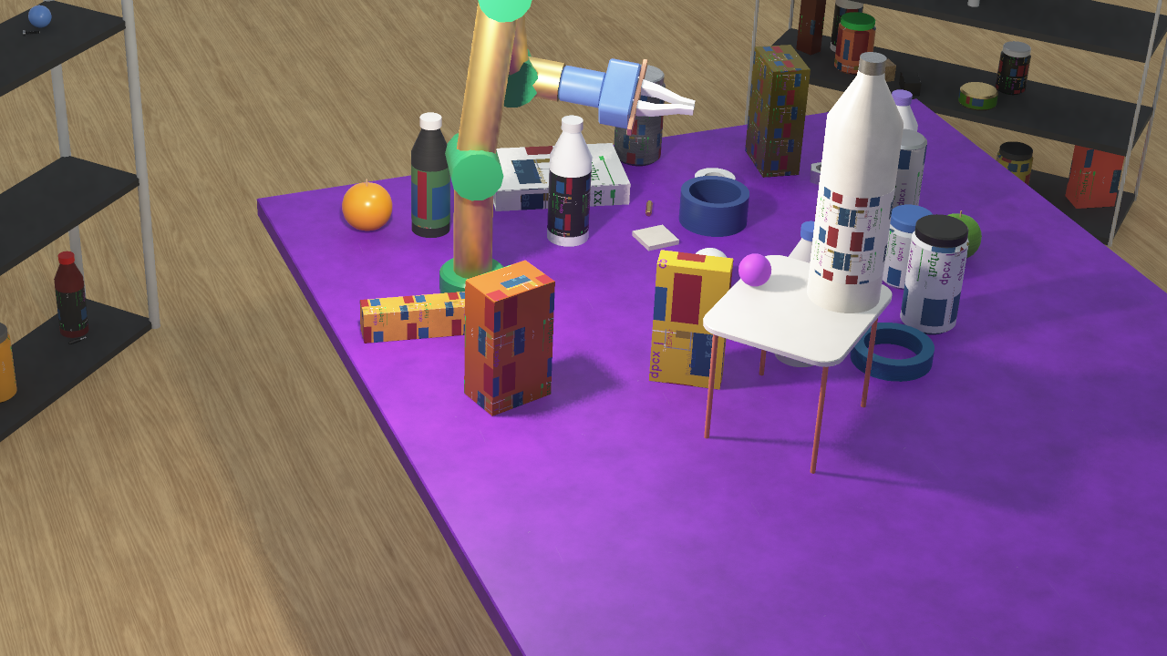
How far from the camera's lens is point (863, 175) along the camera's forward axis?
224.8cm

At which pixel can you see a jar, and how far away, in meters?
(934, 273), 2.578 meters

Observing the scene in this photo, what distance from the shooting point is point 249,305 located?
13.107 ft

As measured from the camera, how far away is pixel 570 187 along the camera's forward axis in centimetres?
275.0

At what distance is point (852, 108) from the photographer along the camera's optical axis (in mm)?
2227

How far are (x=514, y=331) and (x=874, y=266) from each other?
43.8cm

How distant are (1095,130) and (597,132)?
3.841ft

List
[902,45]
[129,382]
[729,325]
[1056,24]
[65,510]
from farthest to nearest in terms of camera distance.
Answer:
[902,45] > [1056,24] > [129,382] > [65,510] > [729,325]

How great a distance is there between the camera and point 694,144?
3097mm

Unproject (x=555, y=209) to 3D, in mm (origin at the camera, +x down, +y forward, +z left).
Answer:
(-168, 2775, 39)

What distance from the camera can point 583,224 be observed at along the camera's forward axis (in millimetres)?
2792

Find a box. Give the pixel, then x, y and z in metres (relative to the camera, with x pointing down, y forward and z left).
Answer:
[683,318], at (-0.012, 2.452, -0.124)

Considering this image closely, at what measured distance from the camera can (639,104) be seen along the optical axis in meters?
2.58

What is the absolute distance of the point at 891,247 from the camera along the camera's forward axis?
8.877 ft

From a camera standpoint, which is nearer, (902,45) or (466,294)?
(466,294)

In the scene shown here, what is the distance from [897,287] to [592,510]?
0.68 meters

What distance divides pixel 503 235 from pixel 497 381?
0.46 metres

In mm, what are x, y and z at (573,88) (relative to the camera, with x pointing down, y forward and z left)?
(-314, 2581, 14)

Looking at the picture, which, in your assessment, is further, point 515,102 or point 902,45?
point 902,45
